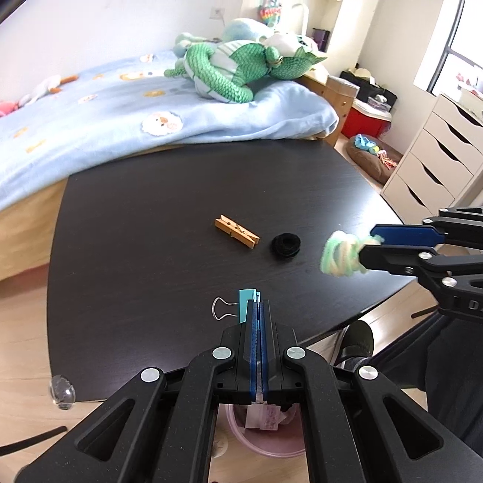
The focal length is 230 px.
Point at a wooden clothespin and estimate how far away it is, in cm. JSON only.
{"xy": [237, 230], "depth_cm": 28.5}
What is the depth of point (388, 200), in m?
1.073
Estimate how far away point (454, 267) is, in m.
0.088
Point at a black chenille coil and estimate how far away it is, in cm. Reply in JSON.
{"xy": [285, 245], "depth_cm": 29.2}
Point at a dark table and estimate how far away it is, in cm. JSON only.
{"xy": [144, 223], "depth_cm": 28.4}
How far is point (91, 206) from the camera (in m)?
0.283
